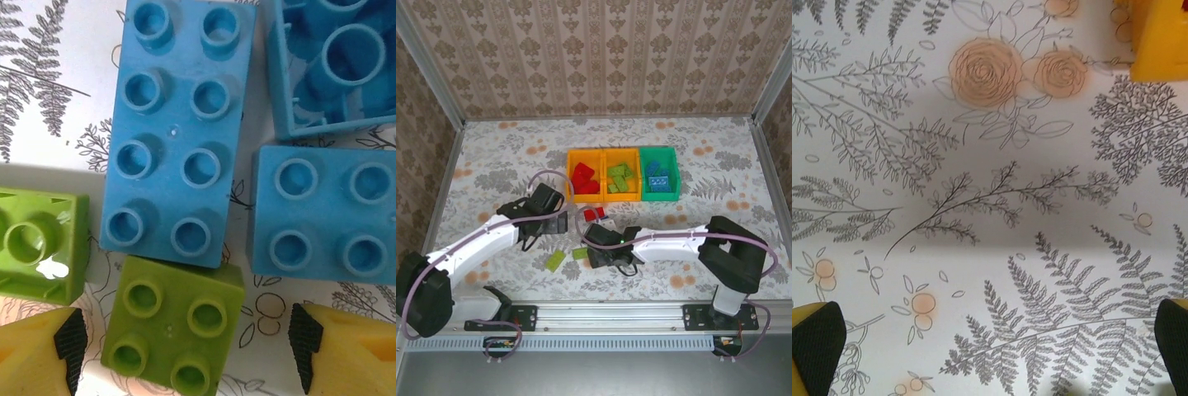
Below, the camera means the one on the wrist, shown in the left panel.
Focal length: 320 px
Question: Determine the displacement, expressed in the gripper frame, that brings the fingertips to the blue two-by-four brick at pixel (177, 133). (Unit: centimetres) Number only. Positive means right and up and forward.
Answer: (-0.3, 5.3, 0.8)

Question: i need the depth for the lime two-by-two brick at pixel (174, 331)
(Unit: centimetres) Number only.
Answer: 8.1

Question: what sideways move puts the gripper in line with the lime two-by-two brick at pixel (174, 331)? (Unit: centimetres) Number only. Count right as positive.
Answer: -0.4

